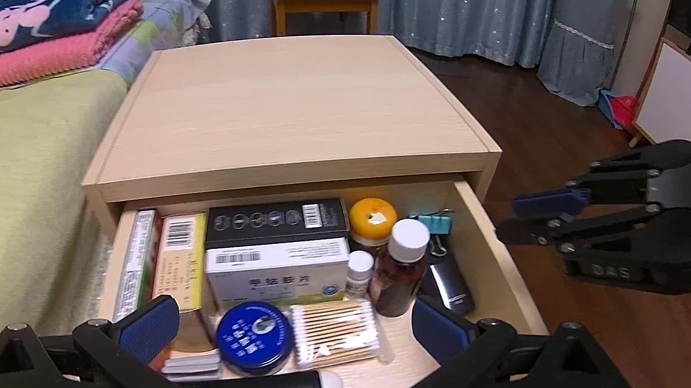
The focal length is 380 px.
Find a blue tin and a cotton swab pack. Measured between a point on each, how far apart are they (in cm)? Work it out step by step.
Blue tin: pixel (253, 337), depth: about 29.2 cm
Cotton swab pack: pixel (336, 332), depth: about 30.4 cm
Gap in the image plane: about 6.9 cm
Depth gap = 30.4 - 29.2 = 1.2 cm
Distance = sqrt(gap in the image plane^2 + depth gap^2) = sqrt(6.9^2 + 1.2^2) = 7.0 cm
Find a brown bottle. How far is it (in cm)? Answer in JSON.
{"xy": [401, 269], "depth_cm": 28.7}
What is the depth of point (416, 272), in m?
0.290
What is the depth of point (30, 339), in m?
0.074
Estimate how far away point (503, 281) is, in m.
0.272
